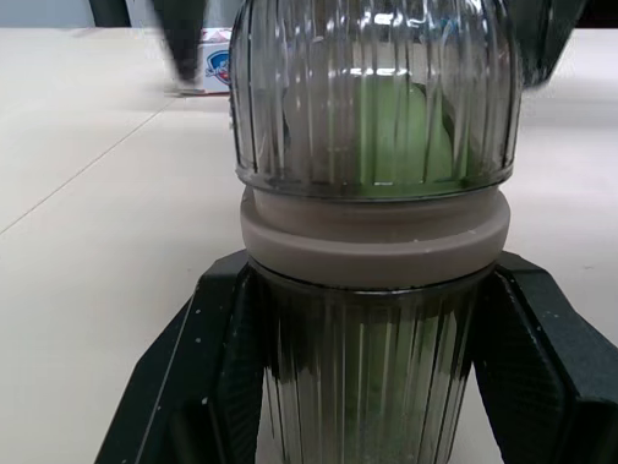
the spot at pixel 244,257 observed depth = 0.080 m
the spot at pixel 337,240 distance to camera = 0.065 m
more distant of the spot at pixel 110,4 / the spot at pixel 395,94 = The spot at pixel 110,4
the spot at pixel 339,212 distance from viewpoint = 0.063 m
